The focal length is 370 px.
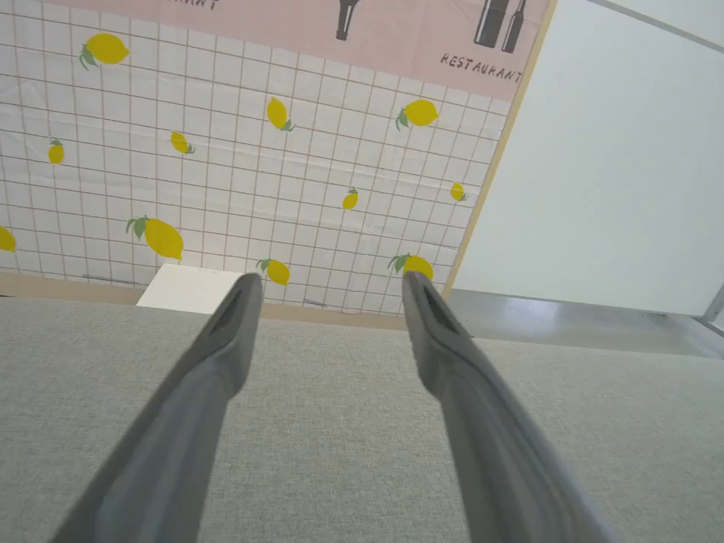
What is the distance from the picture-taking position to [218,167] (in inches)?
27.10

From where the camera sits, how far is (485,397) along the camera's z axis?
0.072 metres

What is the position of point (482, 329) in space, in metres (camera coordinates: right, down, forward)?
(0.341, 0.164, 1.118)

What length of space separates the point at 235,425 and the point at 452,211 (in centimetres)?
71.1

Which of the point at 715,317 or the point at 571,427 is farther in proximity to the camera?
the point at 715,317

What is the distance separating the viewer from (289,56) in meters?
0.629

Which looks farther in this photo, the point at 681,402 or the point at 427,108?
the point at 427,108

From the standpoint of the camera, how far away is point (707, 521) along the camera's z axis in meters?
0.253

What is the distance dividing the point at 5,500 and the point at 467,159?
2.696 feet

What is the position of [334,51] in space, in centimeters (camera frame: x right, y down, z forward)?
(-4.9, -39.6, 64.3)

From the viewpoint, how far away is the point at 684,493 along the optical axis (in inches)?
10.64

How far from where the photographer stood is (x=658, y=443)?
0.315m

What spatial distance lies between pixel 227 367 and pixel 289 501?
0.152m

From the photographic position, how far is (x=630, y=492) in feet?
0.853

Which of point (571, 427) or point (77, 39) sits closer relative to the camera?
point (571, 427)

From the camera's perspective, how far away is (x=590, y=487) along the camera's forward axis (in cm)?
25.5

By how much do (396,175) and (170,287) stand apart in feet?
1.692

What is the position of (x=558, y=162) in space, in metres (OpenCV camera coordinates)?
(0.518, -0.292, 1.031)

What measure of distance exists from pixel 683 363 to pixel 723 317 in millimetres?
1347

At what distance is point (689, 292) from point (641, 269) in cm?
26.5

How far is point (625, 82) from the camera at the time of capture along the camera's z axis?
3.161ft

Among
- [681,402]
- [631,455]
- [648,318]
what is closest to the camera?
[631,455]

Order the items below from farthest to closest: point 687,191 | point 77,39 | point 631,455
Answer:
point 687,191
point 77,39
point 631,455
